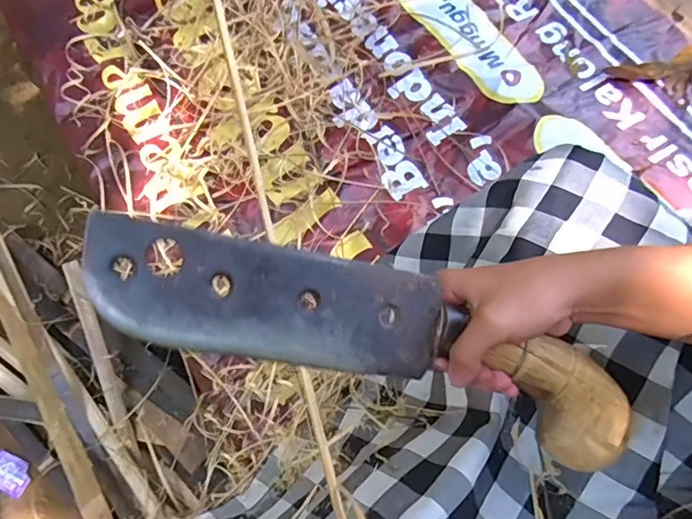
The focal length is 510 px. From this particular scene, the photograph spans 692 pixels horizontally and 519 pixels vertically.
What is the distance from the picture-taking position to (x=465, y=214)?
0.508 meters

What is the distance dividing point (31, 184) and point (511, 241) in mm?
1137

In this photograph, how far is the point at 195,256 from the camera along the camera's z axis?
29.3cm

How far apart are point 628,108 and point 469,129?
0.766 ft

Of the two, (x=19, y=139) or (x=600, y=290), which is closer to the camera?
(x=600, y=290)

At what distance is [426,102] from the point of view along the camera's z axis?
0.722 meters

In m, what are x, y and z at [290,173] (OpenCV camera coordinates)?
(-0.073, -0.114, 0.670)

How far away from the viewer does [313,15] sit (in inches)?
29.57

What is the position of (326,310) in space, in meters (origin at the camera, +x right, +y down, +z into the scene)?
(-0.012, 0.032, 0.313)

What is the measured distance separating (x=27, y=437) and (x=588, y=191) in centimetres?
106.2

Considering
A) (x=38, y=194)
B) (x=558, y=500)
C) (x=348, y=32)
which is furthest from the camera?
(x=38, y=194)

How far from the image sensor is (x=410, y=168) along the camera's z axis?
2.272ft

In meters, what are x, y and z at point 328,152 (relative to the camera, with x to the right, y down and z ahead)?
(-0.023, -0.144, 0.682)

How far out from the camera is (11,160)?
119.9 cm

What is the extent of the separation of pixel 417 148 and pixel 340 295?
437 mm

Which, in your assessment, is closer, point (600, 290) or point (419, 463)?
point (600, 290)

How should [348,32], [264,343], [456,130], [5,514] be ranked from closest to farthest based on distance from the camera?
[264,343] < [456,130] < [348,32] < [5,514]

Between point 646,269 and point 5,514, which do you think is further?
point 5,514

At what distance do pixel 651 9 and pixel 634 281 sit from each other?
0.694 meters

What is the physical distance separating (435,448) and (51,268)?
0.897 metres

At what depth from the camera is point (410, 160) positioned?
0.693m

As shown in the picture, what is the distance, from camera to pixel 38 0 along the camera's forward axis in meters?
0.795

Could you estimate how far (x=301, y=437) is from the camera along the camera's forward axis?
53.8 cm
